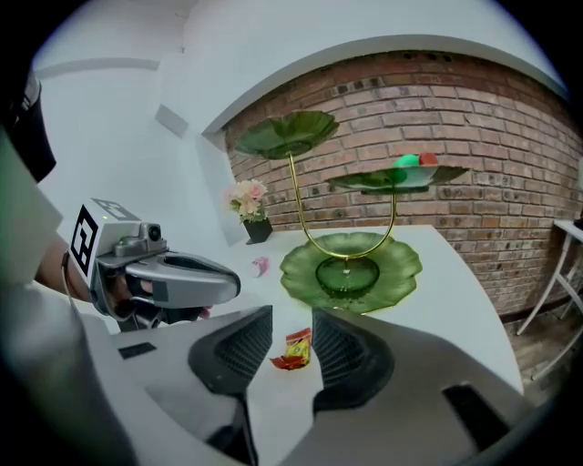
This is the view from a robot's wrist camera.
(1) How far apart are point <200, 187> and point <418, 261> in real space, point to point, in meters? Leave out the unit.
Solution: 0.937
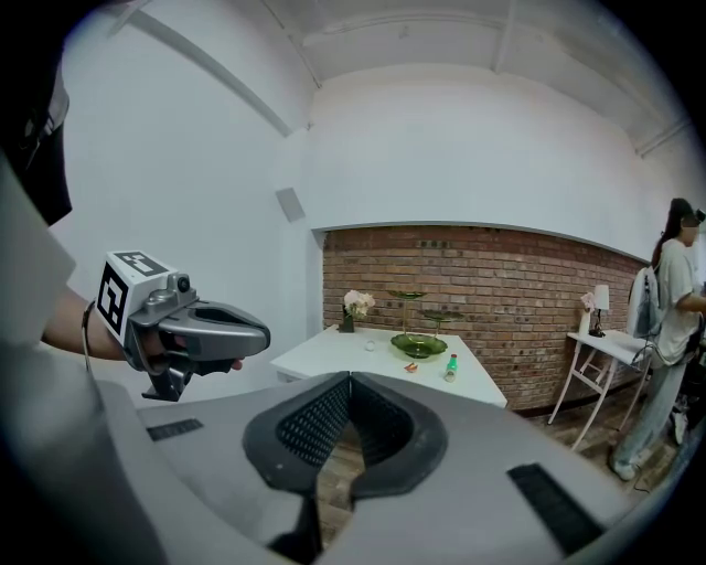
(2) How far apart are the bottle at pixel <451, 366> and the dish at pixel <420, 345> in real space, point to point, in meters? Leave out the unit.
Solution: 0.260
